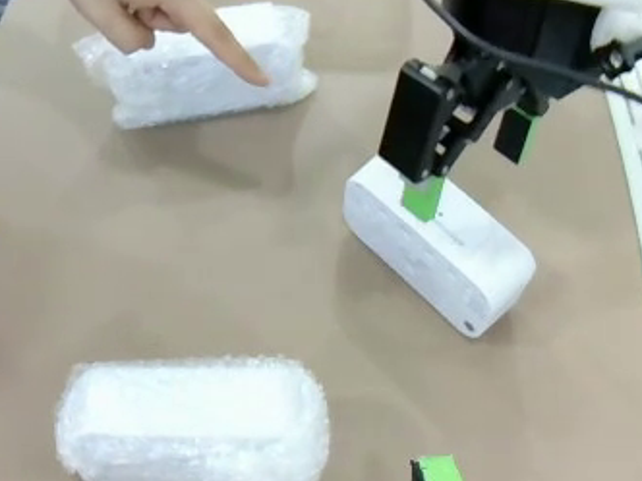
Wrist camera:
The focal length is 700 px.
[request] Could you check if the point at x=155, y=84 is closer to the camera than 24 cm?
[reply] no
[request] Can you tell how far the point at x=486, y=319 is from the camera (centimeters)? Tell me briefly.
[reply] The point at x=486, y=319 appears at a camera distance of 45.5 cm.
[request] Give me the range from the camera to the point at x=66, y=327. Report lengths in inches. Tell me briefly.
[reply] The estimated depth of the point at x=66, y=327 from the camera is 19.0 in.
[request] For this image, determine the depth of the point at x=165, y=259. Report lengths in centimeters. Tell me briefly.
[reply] The camera is separated from the point at x=165, y=259 by 51.5 cm.
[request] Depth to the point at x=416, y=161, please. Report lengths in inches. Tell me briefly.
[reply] In this image, the depth of the point at x=416, y=161 is roughly 14.1 in.
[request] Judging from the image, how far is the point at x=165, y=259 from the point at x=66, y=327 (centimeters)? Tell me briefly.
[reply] The point at x=66, y=327 lies at a distance from the point at x=165, y=259 of about 8.9 cm.
